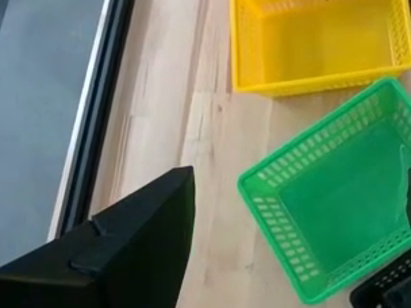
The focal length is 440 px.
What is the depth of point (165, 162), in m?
0.440
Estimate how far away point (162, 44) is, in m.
0.482
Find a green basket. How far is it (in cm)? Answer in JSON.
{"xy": [347, 196], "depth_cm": 37.9}
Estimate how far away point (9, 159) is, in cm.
157.9
